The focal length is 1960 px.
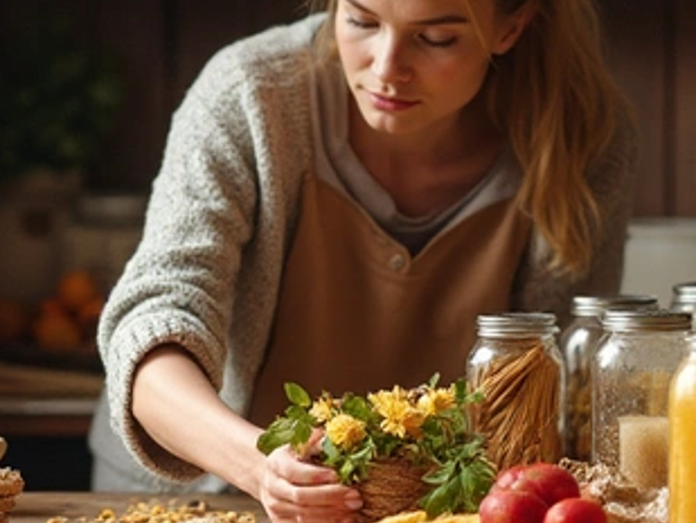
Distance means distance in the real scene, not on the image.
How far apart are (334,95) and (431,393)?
28.4 inches

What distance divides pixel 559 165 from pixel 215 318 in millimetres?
520

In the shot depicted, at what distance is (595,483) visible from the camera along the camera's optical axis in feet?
5.88

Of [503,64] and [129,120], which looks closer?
[503,64]

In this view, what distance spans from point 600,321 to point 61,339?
166 cm

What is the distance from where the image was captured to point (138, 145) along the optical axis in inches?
153

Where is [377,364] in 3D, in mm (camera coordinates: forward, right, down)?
(2490, 37, 129)

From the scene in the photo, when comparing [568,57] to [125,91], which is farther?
[125,91]

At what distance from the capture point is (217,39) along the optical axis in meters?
3.85

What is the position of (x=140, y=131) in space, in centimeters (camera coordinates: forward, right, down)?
(388, -41, -26)

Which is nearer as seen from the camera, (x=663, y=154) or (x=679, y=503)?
(x=679, y=503)

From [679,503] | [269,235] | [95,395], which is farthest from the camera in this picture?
[95,395]

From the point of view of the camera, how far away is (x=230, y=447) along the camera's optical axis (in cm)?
193

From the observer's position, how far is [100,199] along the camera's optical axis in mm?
3674

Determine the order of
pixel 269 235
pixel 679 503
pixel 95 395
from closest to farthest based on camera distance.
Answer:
1. pixel 679 503
2. pixel 269 235
3. pixel 95 395

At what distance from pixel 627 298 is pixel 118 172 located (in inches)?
81.3

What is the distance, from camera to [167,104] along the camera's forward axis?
152 inches

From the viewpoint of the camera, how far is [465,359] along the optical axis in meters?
2.48

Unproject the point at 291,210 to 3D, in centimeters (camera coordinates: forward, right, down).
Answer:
(241, -7, -6)

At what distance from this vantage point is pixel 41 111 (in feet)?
12.1

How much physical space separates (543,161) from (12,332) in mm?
1446

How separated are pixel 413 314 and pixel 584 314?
0.51 meters

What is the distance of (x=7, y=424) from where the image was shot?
337 centimetres
